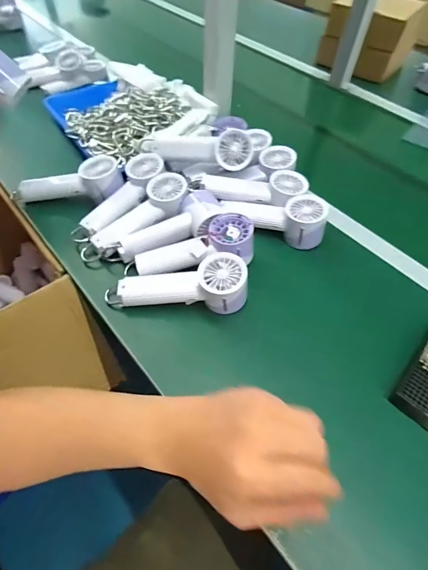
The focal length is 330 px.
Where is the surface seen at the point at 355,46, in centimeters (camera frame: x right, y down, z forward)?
(35.2, -59.5, 82.9)

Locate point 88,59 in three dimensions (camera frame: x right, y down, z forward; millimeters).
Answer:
(-331, -597, 883)

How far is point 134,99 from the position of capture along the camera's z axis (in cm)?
67.3

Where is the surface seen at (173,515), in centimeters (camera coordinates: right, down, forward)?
(-5.4, 30.6, 44.4)

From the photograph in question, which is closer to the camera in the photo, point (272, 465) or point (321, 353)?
point (272, 465)

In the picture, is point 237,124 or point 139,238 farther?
point 237,124

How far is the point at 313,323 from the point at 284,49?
1.040m

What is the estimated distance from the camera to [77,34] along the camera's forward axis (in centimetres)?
210.8

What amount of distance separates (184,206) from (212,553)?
477 millimetres

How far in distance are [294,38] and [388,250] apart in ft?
3.192

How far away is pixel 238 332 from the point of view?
583mm

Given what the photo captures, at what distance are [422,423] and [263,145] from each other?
1.604 feet

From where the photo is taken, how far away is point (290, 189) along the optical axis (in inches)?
21.53

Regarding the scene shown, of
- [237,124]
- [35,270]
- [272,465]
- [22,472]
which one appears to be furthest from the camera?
[35,270]

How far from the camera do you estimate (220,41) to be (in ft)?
1.898

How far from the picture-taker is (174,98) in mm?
697

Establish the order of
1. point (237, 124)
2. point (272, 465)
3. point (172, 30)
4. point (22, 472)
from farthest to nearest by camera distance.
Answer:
point (172, 30)
point (237, 124)
point (22, 472)
point (272, 465)

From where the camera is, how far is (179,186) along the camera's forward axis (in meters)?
0.531

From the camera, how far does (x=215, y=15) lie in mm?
554

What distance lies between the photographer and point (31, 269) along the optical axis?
0.891m

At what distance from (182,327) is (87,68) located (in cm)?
74.6

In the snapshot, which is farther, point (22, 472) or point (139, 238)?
point (139, 238)

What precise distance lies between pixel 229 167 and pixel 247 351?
12.43 inches
